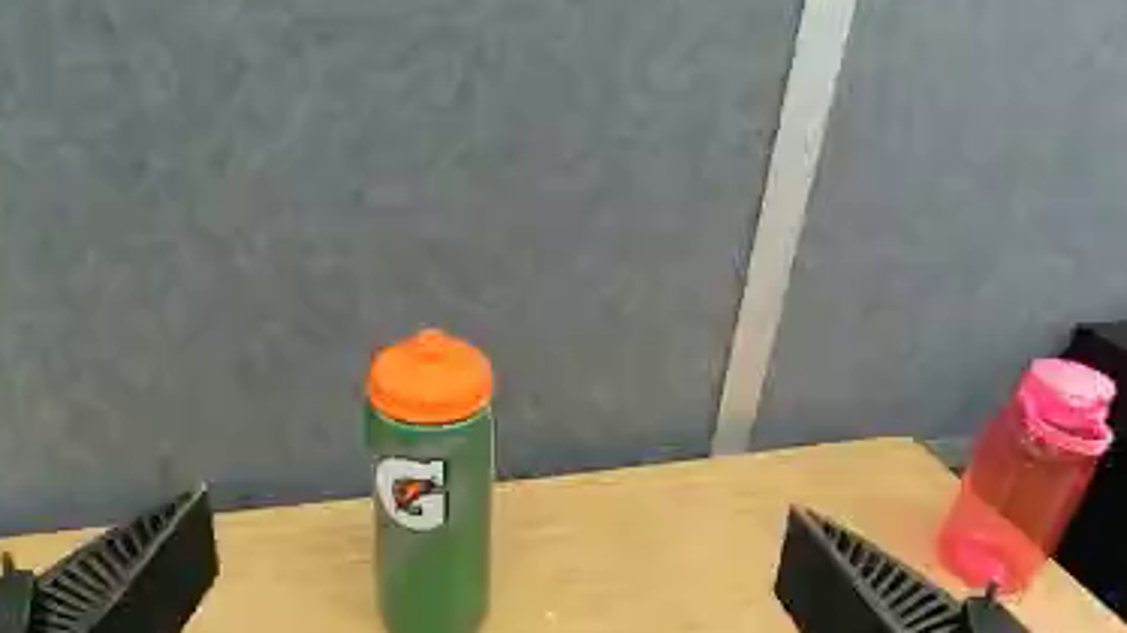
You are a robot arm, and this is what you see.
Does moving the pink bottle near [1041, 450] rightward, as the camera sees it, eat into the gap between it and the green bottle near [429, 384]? no
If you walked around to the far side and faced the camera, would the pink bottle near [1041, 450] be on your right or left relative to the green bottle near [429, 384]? left
